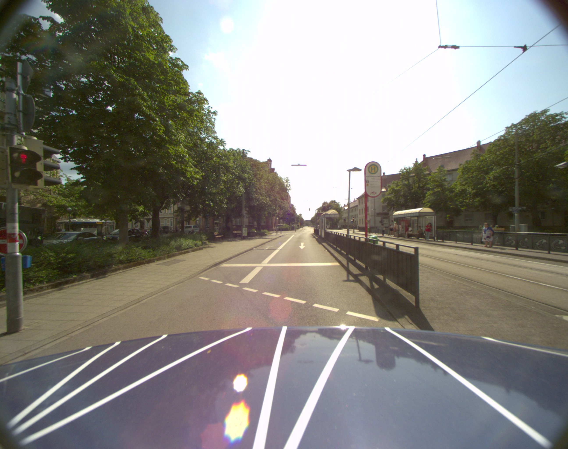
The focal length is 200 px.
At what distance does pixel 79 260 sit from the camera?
5.86 meters

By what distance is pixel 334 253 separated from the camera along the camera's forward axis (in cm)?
1061

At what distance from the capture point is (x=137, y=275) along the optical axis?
6.89 meters

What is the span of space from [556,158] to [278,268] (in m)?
28.9

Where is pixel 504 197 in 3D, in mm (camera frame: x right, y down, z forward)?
(24409, -3285, 22152)

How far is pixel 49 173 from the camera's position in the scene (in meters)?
3.36

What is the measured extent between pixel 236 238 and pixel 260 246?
25.2ft

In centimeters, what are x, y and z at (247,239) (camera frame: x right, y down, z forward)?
(-420, 138, 2237)

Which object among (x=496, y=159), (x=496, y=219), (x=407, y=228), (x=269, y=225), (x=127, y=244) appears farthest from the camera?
(x=269, y=225)

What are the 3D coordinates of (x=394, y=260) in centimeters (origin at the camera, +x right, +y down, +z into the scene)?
(505, 155, 918)

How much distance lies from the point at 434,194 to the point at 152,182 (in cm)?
3953

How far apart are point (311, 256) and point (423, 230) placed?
14536 mm

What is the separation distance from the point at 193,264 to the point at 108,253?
9.51 feet

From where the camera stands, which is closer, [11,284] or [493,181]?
[11,284]

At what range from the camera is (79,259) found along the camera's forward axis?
582 centimetres

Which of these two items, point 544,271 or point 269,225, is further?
point 269,225

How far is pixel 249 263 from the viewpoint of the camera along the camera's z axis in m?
9.41

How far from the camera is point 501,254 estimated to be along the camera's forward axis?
31.8ft

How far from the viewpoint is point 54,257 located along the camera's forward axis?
544 centimetres

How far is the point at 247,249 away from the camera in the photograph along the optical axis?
45.8 ft

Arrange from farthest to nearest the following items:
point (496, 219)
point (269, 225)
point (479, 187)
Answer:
point (269, 225) → point (496, 219) → point (479, 187)

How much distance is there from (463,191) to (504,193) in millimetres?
5057

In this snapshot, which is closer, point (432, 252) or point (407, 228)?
point (432, 252)
